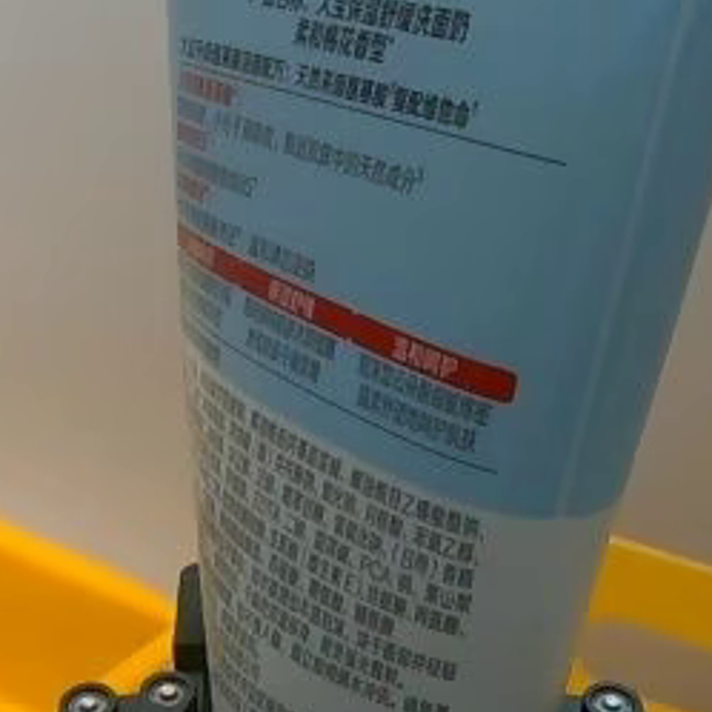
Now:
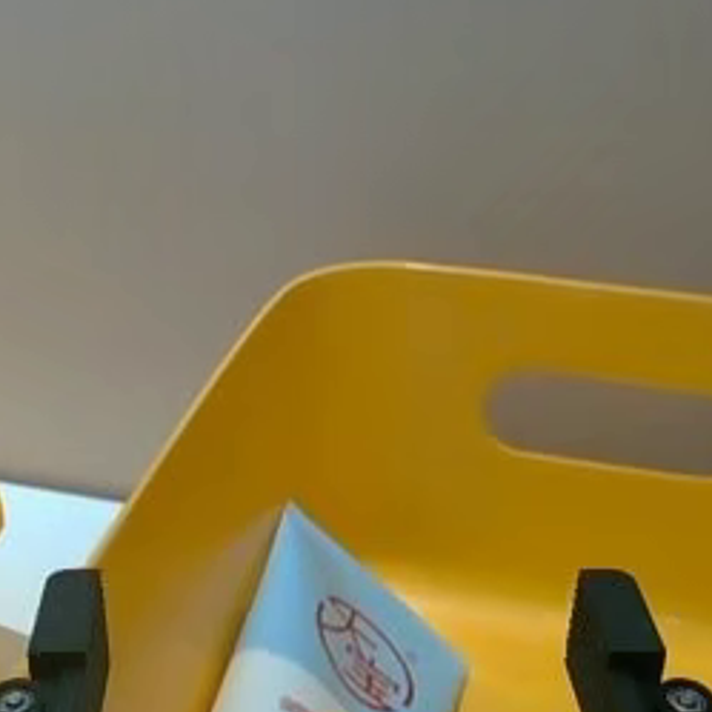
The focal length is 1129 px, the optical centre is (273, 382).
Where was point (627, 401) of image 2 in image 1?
[700, 662]
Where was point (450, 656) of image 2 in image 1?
out of view
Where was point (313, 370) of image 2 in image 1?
hidden
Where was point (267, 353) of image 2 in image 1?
hidden
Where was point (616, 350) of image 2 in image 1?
[695, 615]
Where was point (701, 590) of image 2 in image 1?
out of view
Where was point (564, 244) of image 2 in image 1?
[667, 524]
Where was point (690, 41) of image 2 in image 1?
out of view
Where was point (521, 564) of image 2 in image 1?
out of view
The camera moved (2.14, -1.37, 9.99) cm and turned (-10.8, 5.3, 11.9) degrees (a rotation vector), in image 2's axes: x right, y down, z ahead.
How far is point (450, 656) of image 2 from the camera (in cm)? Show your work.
Match in image 1: out of view, so can't triangulate
Depth by eye ~ 35.0 cm
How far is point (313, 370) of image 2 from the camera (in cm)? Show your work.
Match in image 1: hidden, so can't triangulate
Depth by eye ~ 33.7 cm
